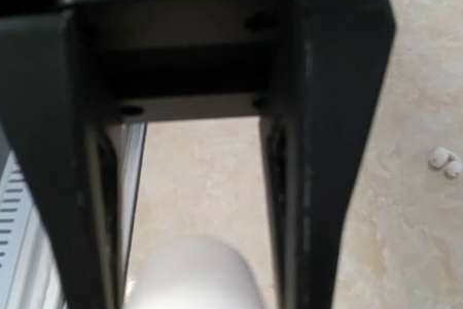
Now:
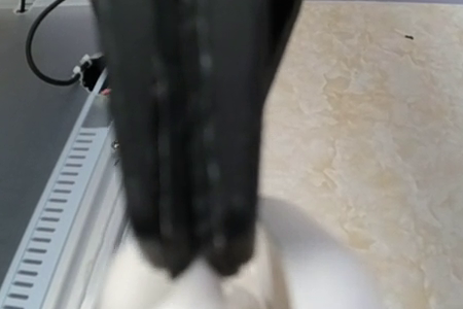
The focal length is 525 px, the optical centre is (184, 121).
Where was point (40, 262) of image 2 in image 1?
[3, 253]
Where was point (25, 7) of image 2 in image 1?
out of view
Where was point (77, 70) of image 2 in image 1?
hidden
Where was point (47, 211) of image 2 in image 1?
[5, 203]
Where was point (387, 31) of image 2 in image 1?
out of view
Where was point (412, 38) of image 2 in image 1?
out of view
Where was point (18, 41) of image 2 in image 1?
out of view
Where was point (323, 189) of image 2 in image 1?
hidden
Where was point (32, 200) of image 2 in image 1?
out of view
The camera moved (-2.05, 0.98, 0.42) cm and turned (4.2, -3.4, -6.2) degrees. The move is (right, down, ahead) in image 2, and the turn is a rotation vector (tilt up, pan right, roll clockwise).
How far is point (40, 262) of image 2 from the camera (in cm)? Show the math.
Same point in image 1: (3, 253)
Lens distortion: too large to triangulate
Estimated depth ≈ 40.5 cm
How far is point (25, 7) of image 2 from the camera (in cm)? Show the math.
Same point in image 1: out of view, so can't triangulate
Estimated depth ≈ 74.2 cm
